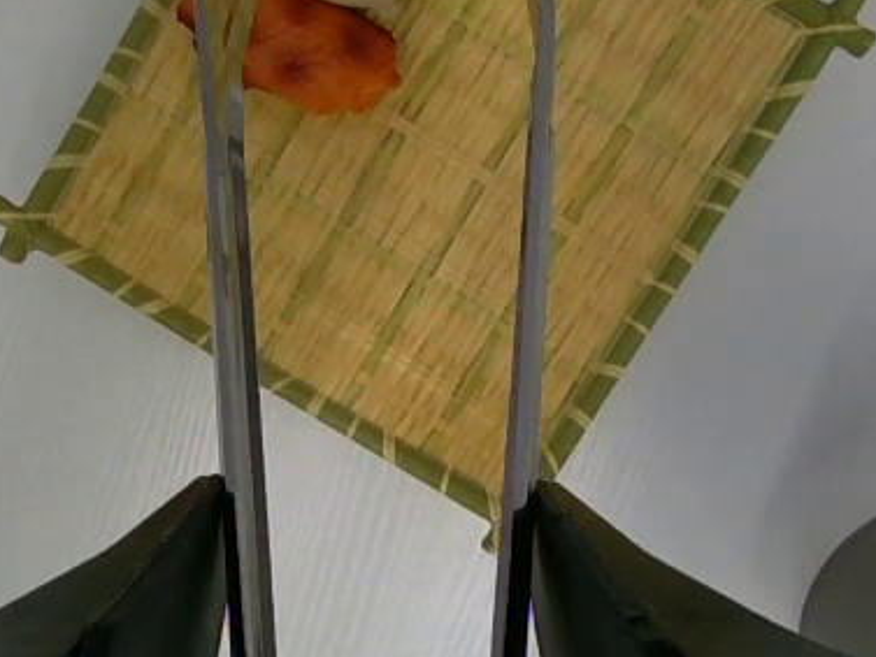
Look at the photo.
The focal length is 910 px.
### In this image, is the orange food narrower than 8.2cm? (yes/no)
yes

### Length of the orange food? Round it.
roughly 5cm

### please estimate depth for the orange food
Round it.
roughly 30cm

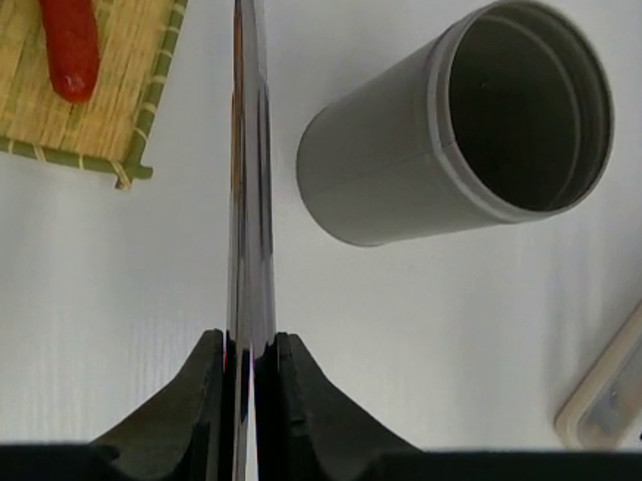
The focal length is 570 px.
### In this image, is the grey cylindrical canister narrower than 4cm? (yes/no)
no

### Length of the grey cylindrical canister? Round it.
roughly 18cm

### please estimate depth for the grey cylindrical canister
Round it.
roughly 34cm

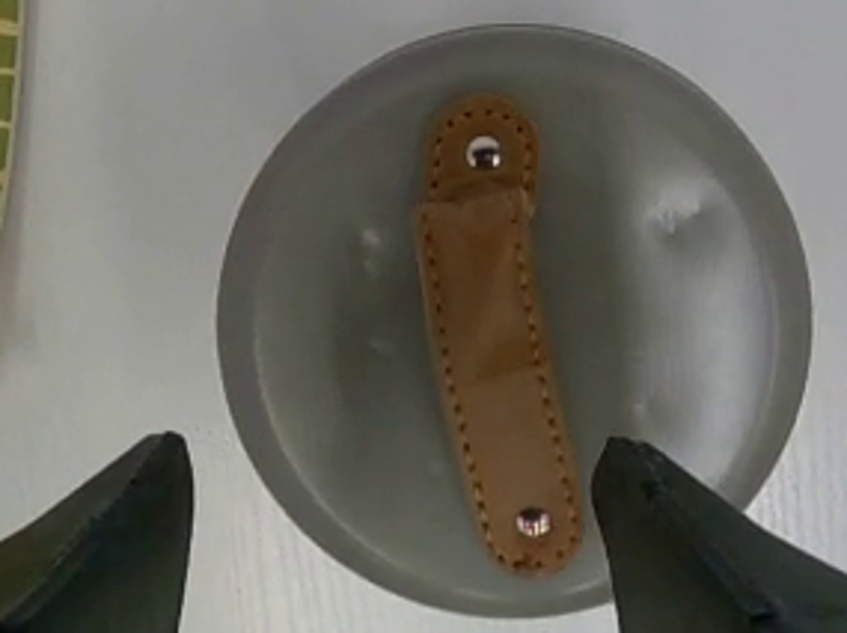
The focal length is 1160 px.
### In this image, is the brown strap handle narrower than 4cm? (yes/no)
yes

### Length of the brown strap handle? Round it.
roughly 8cm

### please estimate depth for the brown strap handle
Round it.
roughly 20cm

